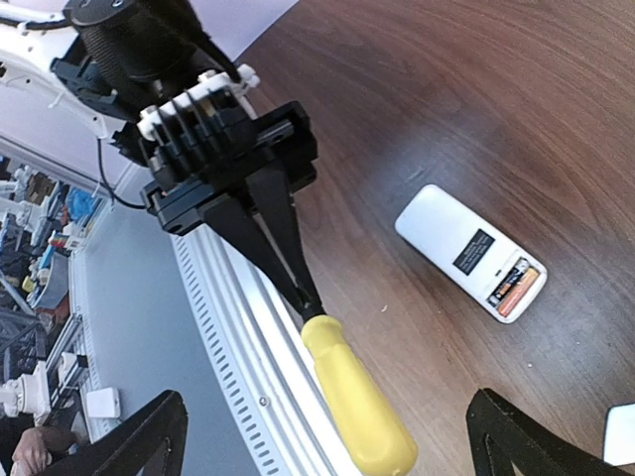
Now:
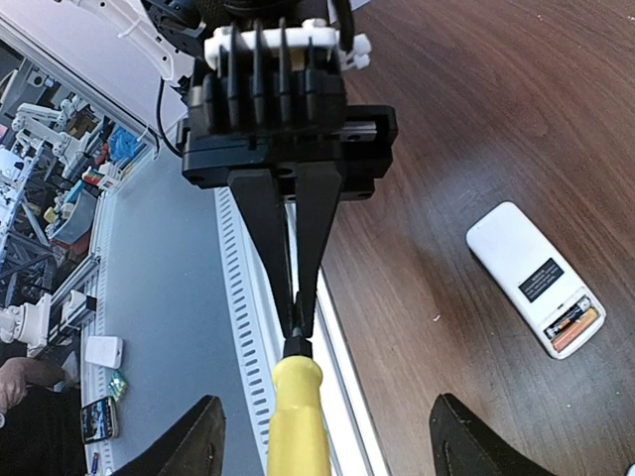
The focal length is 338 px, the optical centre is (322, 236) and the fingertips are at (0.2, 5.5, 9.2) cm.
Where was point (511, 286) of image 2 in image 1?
[446, 264]
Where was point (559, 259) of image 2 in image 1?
[488, 228]
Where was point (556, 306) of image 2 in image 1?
[494, 274]
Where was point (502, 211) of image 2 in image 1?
[425, 194]
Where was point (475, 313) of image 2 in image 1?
[419, 296]
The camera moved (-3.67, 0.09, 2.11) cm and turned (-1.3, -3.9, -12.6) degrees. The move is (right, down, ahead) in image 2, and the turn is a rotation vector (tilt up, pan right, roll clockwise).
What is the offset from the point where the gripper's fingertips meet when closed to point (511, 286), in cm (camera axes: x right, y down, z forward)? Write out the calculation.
Same point in image 1: (446, 264)
Lens distortion: too large to triangulate
Depth by eye: about 23.1 cm
Right of the camera: about 14.6 cm
Down from the camera: about 3.9 cm
From the fingertips = (right, down, depth) - fingertips = (14.6, 3.9, 23.1) - (0.2, 5.5, 9.2) = (14.4, -1.6, 13.9) cm
Between the fingers? no
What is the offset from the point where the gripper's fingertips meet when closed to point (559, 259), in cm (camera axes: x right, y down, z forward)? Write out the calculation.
Same point in image 1: (488, 228)
Lens distortion: too large to triangulate
Depth by eye: about 21.7 cm
Right of the camera: about 18.4 cm
Down from the camera: about 1.8 cm
From the fingertips = (right, down, depth) - fingertips = (18.4, 1.8, 21.7) - (0.2, 5.5, 9.2) = (18.2, -3.7, 12.5) cm
Between the fingers? no
